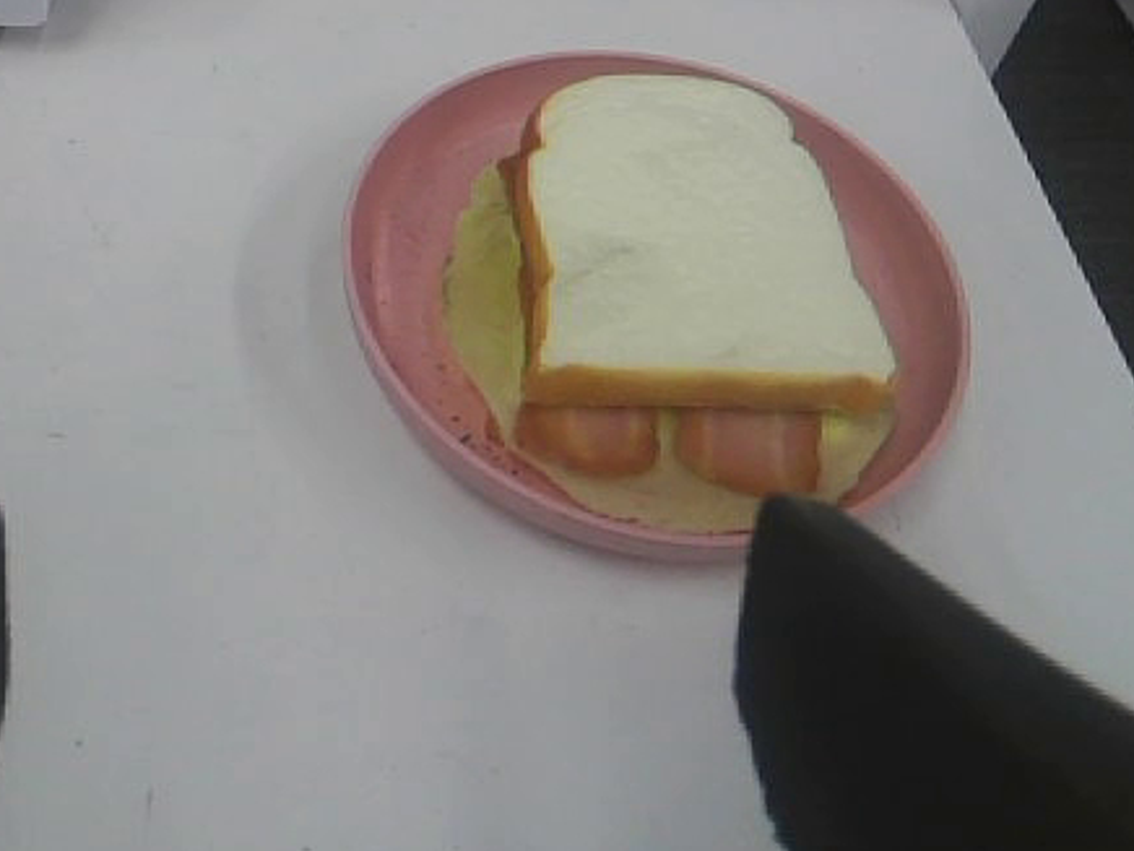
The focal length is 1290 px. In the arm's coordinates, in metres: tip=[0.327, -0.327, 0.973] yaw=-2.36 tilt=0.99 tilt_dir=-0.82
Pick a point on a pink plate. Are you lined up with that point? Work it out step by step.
Pink plate: at (407, 334)
Going straight down, the gripper lands: below the picture
Gap right in the picture ≈ 0.028 m
Gap up in the picture ≈ 0.186 m
Picture right, in the arm's axes = (cos(yaw), sin(yaw)) = (cos(-2.36), sin(-2.36)) = (-0.710, -0.704)
Picture up, in the arm's axes = (-sin(yaw), cos(yaw)) = (0.704, -0.710)
Move = gap right × picture right + gap up × picture up = 0.028 × (-0.710, -0.704) + 0.186 × (0.704, -0.710) = (0.111, -0.152) m
Target = tip + move = (0.327, -0.327) + (0.111, -0.152) = (0.438, -0.479) m
Distance to move = √(0.111² + (-0.152)²) = 0.188 m
Lined up (within 0.02 m)? 0.188 ≥ 0.02, so no
